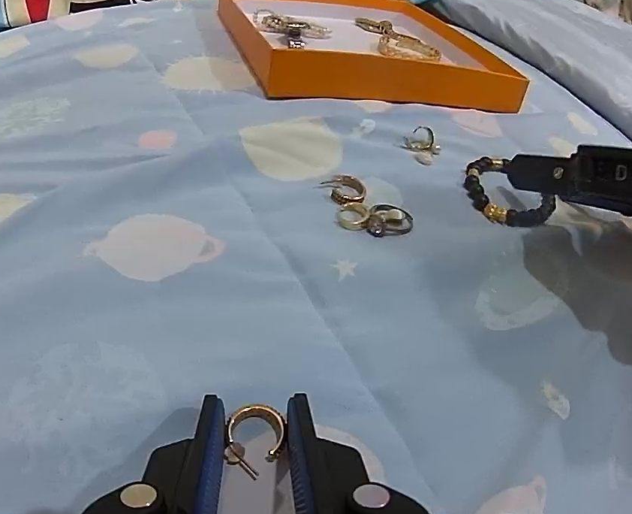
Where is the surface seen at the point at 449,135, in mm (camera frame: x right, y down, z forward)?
(85, -76, 275)

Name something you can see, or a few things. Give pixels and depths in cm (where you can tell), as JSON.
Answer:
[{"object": "small gold hoop earring", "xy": [252, 429]}, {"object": "pale blue bed", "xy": [104, 326], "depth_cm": 13.8}]

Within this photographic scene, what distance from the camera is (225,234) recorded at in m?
0.18

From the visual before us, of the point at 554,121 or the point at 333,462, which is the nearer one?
the point at 333,462

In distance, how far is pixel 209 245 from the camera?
17.2 centimetres

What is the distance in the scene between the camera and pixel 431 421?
5.36 inches

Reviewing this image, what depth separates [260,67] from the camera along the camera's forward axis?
0.884 feet

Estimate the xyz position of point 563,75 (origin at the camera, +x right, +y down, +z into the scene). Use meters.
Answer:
(0.282, -0.203, 0.437)

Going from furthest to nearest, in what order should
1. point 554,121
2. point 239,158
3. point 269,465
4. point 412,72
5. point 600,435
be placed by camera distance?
point 554,121, point 412,72, point 239,158, point 600,435, point 269,465

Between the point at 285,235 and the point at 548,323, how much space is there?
0.12 m

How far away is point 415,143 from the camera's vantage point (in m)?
0.26

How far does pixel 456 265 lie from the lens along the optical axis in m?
0.19

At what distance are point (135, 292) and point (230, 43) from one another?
254mm

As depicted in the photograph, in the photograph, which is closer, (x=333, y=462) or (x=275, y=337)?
(x=333, y=462)

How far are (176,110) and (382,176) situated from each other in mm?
119

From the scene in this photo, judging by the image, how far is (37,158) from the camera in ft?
0.63

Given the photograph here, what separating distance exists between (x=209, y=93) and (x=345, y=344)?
18.4cm

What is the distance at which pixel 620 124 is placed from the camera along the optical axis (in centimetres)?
39.2
